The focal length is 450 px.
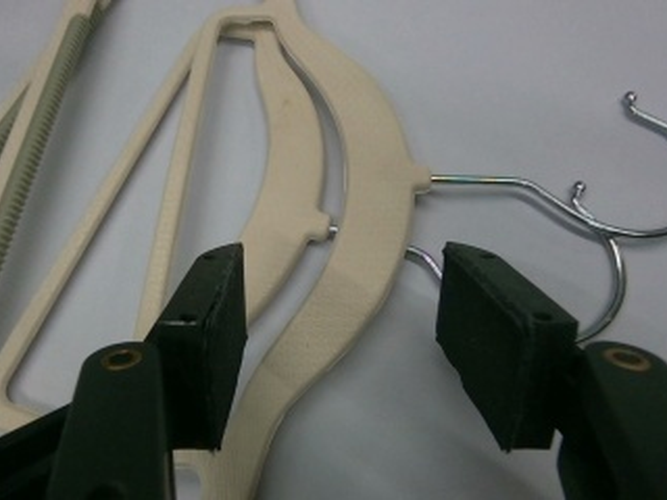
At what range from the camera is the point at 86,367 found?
0.062m

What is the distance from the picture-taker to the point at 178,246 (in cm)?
13.3

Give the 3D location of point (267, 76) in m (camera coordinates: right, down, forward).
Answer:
(-0.023, -0.061, 0.157)

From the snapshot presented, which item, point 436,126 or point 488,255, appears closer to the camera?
point 488,255

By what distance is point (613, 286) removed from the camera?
0.395 ft

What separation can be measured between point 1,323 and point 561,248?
160mm

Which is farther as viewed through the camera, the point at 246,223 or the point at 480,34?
the point at 480,34

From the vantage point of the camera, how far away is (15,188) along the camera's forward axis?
138mm

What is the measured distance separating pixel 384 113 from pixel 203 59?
72 millimetres

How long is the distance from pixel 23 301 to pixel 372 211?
0.106m

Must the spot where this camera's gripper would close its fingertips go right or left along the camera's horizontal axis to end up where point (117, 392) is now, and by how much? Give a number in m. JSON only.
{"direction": "left", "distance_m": 0.030}

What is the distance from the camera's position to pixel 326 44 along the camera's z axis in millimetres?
160

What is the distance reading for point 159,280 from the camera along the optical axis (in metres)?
0.126

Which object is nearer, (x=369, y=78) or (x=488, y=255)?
(x=488, y=255)

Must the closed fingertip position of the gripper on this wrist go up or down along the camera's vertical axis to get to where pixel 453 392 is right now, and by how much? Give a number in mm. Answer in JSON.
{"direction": "down", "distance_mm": 26}

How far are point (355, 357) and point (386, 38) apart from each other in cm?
11.7

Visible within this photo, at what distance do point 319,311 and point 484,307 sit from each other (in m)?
0.047

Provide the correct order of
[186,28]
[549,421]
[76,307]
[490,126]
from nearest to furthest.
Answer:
[549,421] → [76,307] → [490,126] → [186,28]

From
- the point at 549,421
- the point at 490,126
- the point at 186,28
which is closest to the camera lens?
the point at 549,421

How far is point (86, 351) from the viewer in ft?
0.393

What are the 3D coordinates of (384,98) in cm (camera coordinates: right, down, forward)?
(1.6, -4.9, 14.7)

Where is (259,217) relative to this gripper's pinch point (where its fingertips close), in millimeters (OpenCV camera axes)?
(-23, -18, 19)

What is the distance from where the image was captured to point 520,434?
7.3 centimetres

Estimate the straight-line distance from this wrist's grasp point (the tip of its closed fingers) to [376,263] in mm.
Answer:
14

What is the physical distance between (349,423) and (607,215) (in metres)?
0.090

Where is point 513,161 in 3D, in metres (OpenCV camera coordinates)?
(0.054, -0.027, 0.139)

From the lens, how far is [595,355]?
6.8 centimetres
